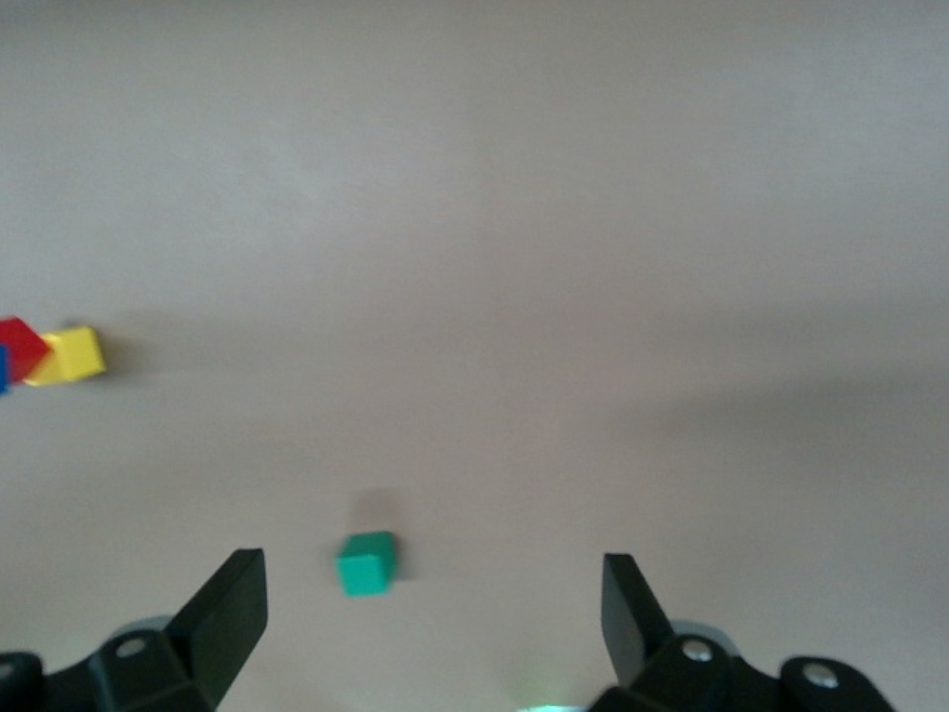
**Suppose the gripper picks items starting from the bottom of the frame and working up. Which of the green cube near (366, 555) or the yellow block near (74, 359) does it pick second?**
the yellow block

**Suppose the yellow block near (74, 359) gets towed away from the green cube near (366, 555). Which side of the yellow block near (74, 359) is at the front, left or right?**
left

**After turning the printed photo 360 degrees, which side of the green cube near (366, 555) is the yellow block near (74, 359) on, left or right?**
left

